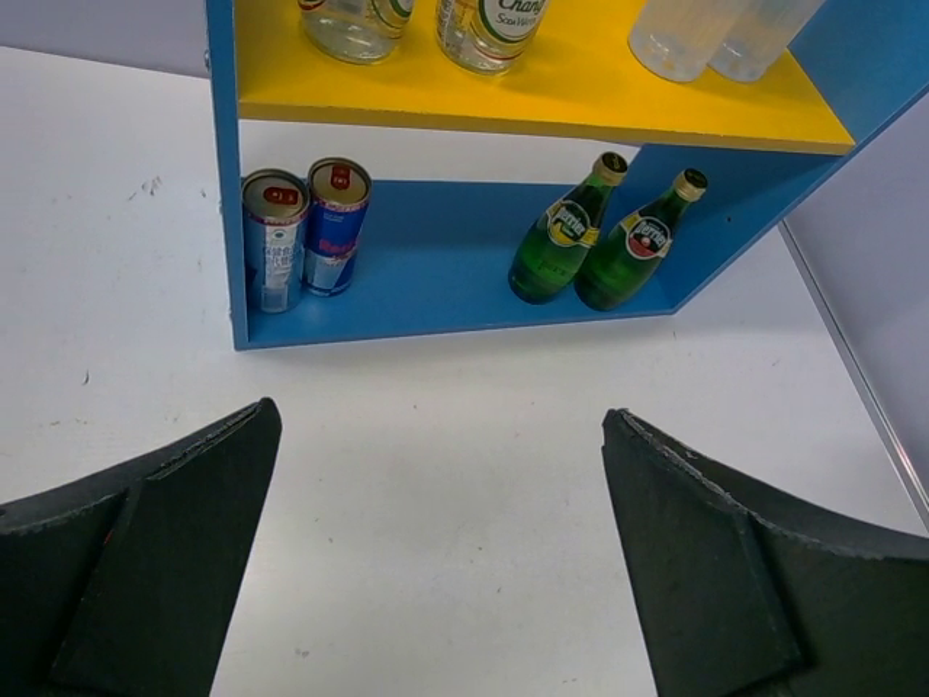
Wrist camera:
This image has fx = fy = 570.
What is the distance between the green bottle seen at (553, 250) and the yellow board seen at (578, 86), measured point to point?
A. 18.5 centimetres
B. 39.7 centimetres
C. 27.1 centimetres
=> A
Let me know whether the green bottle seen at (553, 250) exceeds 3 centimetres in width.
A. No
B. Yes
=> B
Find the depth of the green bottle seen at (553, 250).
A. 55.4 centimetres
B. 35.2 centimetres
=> A
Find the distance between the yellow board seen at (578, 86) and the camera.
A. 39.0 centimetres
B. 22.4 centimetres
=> A
